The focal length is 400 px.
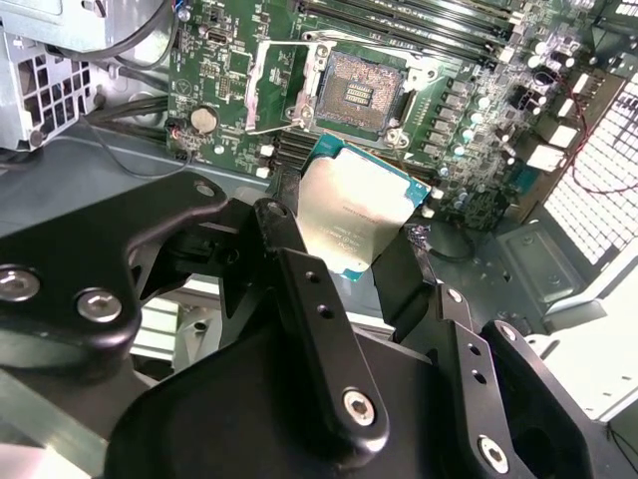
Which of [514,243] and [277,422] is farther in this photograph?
[514,243]

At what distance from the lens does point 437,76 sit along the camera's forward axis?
29.2 cm

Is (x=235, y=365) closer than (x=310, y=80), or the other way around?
(x=235, y=365)

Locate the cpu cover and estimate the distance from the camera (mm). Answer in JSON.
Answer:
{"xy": [272, 89], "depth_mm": 302}

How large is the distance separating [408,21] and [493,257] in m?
0.19

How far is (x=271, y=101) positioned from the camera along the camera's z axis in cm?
30.8

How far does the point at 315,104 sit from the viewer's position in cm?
30.5

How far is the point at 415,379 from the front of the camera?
0.275ft

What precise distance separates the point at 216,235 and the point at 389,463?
67 millimetres

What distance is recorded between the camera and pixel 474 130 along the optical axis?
0.32m

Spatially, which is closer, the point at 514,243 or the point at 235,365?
the point at 235,365

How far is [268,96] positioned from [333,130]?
0.188 feet

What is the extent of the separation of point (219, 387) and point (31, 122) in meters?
0.27

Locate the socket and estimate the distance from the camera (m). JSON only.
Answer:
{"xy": [359, 95], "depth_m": 0.300}

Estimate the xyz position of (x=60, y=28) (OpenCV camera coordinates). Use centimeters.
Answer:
(-13.6, -11.0, 20.6)

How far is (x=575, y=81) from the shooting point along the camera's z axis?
0.926ft

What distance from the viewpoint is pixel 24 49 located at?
0.23 m

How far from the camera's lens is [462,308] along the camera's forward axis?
0.11 meters

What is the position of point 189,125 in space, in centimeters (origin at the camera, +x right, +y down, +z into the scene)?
(-10.4, -9.1, 32.0)
